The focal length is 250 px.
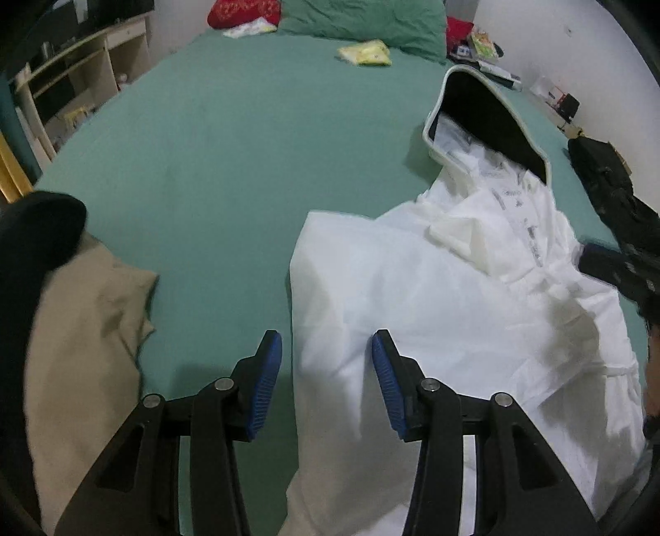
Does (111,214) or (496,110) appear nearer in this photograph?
(111,214)

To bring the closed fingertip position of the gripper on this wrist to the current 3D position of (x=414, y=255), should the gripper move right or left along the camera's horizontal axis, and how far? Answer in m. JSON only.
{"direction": "right", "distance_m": 0.061}

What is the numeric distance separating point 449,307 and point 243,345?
0.426 feet

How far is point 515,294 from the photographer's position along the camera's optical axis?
0.163 metres

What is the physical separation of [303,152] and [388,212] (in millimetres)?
101

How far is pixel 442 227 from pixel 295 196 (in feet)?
0.385

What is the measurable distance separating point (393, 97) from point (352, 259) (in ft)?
1.051

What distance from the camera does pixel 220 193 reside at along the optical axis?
0.617 ft

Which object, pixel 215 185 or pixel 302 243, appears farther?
pixel 215 185

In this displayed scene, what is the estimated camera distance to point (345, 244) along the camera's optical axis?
0.169 meters

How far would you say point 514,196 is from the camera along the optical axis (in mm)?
209

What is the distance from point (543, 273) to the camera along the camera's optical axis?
0.586 ft

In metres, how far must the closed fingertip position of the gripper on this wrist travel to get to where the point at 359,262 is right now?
0.054

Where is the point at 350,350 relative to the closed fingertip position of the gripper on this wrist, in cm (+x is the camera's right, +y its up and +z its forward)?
(1.4, -0.9, 0.0)

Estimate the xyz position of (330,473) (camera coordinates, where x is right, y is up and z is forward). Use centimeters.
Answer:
(0.3, -10.9, 10.3)

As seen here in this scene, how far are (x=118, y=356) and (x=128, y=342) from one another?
12 mm

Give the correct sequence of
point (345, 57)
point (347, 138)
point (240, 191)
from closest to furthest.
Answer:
point (240, 191) → point (347, 138) → point (345, 57)

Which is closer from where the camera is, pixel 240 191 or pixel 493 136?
pixel 240 191

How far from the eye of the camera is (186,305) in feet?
0.466

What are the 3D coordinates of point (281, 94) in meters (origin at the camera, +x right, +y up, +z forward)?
(-0.060, 0.242, 0.288)

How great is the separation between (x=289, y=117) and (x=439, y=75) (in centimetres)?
53.0

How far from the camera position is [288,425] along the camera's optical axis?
4.64 inches

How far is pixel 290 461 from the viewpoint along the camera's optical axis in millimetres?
107

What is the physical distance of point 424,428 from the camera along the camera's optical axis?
63 millimetres

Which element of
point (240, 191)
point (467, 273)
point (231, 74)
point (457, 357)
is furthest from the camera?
point (231, 74)

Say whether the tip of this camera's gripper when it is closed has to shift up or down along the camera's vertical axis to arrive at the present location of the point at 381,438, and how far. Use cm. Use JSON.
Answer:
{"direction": "down", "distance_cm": 5.4}

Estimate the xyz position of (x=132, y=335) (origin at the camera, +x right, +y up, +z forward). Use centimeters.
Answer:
(-11.2, -3.8, 11.3)
